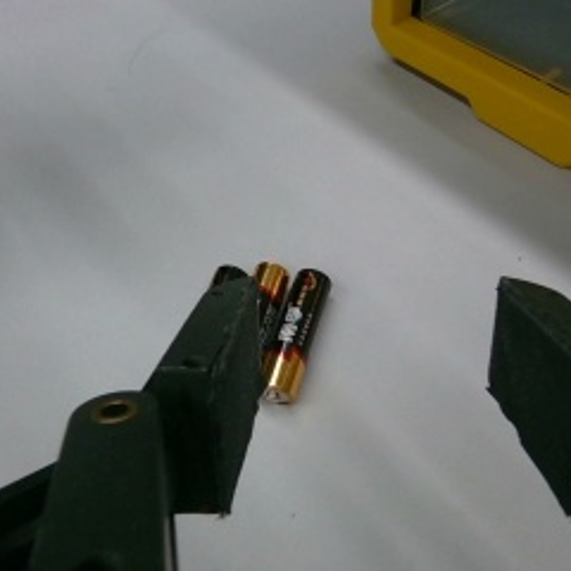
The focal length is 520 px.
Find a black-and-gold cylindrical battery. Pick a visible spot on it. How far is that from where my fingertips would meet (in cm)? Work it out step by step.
Where the fingertips would meet: at (373, 315), depth ≈ 11.2 cm
Black-and-gold cylindrical battery: at (286, 355), depth ≈ 17.4 cm
Ahead = object depth - fingertip depth = 17.4 - 11.2 = 6.2 cm
Right of the fingertips ≈ -2.4 cm
Down from the fingertips ≈ 1.7 cm
Distance = √(ahead² + right² + down²) = √(6.2² + (-2.4)² + 1.7²) = 6.9 cm
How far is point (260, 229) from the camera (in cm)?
22.0
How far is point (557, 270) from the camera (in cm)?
20.1
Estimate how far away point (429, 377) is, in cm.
17.7
